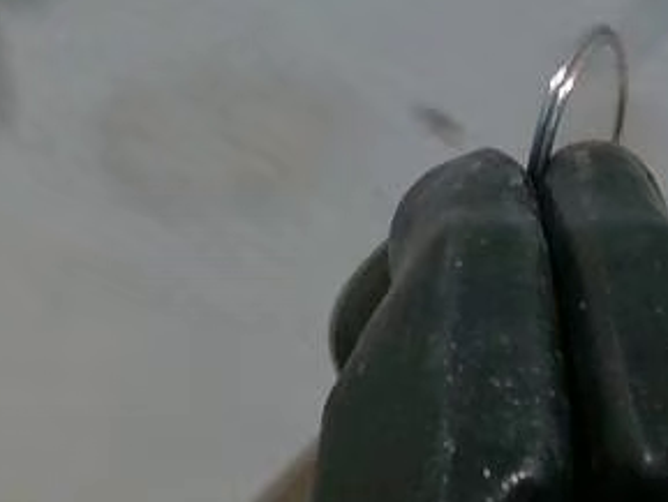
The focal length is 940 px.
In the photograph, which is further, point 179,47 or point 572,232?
point 179,47

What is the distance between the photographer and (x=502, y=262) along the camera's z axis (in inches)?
2.79

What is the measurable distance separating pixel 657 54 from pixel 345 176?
0.081 meters

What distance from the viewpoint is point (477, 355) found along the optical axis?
63 mm

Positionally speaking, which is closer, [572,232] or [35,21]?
[572,232]

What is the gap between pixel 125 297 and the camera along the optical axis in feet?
0.880

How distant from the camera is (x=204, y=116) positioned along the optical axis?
0.798 ft

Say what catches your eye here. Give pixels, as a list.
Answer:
- key ring [579,96]

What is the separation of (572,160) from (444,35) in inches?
4.93

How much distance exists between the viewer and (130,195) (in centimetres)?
25.9

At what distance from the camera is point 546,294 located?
0.230 feet

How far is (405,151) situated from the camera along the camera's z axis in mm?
223

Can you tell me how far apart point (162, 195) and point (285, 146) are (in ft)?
0.129

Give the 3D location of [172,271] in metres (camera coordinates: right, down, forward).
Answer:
(-0.042, 0.005, 0.260)

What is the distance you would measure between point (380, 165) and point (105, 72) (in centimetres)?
8.0

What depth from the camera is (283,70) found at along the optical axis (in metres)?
0.231

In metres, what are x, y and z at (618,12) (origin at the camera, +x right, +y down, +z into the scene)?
(0.061, -0.051, 0.191)
